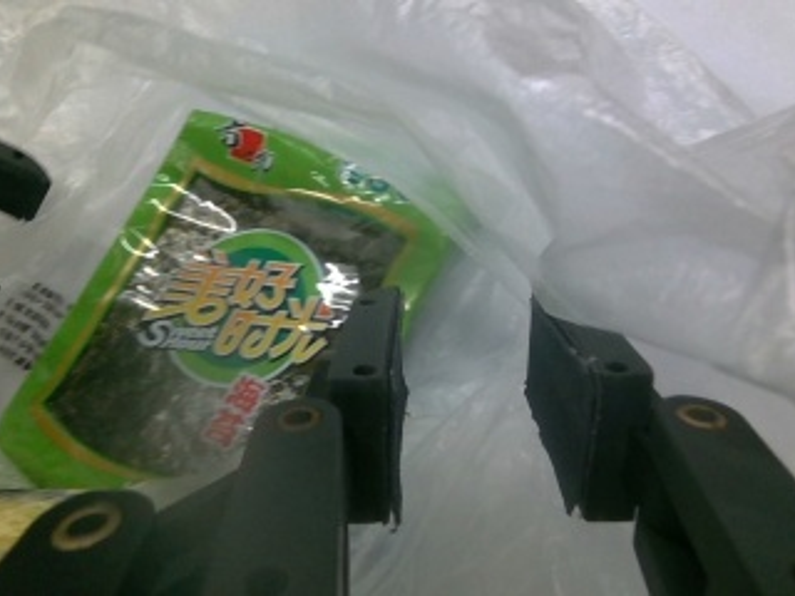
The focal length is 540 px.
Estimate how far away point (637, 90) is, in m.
0.178
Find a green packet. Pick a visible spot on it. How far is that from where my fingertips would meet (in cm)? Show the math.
Where the fingertips would meet: pixel (461, 329), depth ≈ 11.2 cm
Green packet: pixel (267, 229), depth ≈ 17.1 cm
Ahead = object depth - fingertip depth = 17.1 - 11.2 = 5.9 cm
Right of the fingertips ≈ -5.7 cm
Down from the fingertips ≈ -2.8 cm
Straight-line distance = √(ahead² + right² + down²) = √(5.9² + (-5.7)² + (-2.8)²) = 8.7 cm
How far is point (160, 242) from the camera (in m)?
0.174
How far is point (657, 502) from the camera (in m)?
0.068
